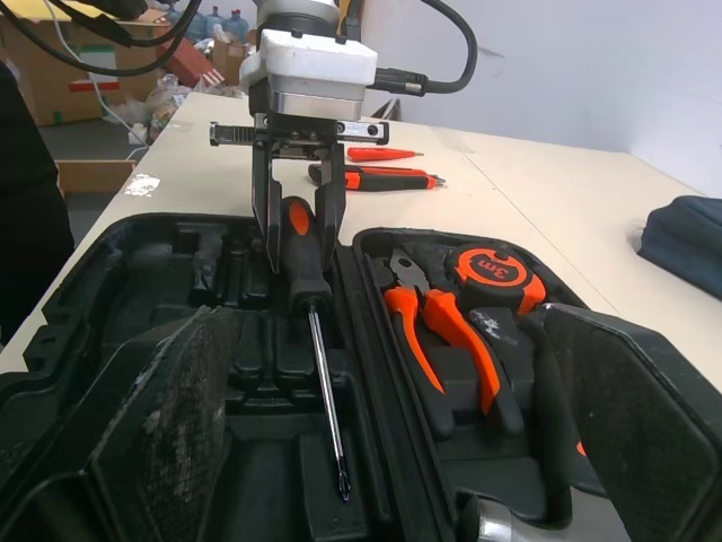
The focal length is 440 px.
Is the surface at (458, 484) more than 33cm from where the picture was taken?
No
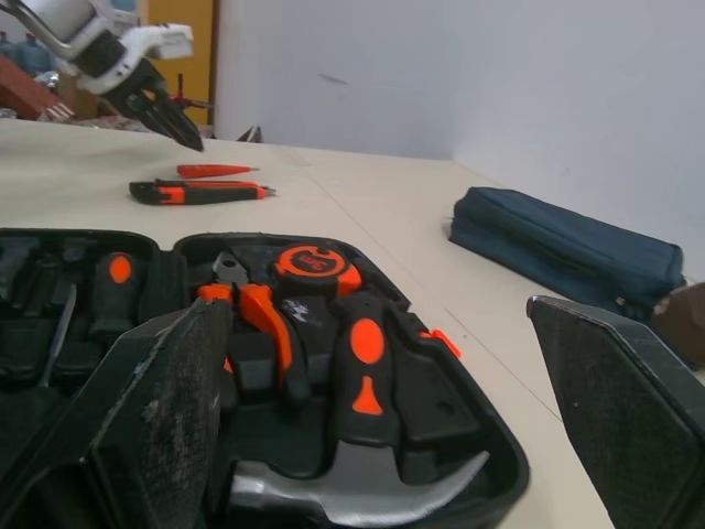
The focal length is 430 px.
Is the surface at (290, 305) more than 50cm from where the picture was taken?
No
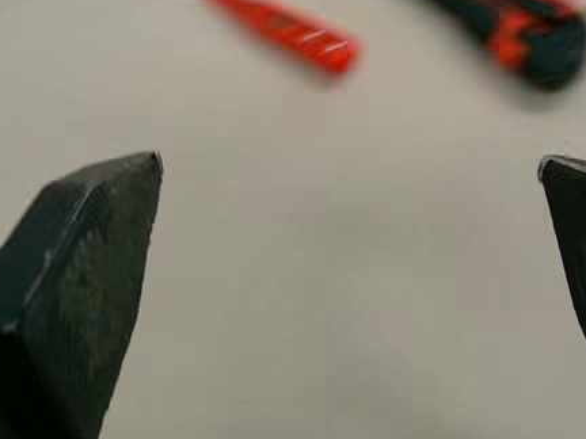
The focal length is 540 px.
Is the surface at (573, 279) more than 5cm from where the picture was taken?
Yes
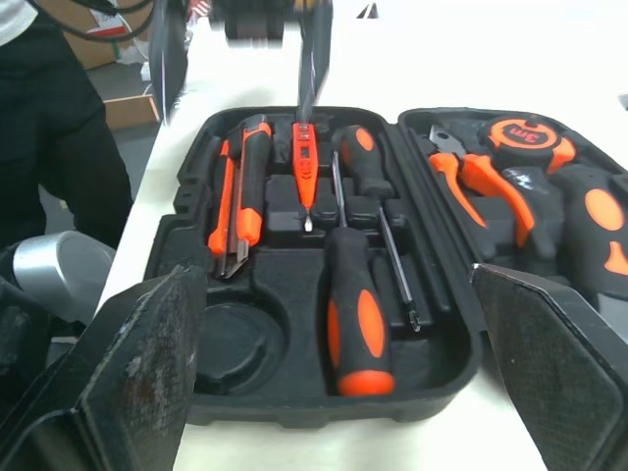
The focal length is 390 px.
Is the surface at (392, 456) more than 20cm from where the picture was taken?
No
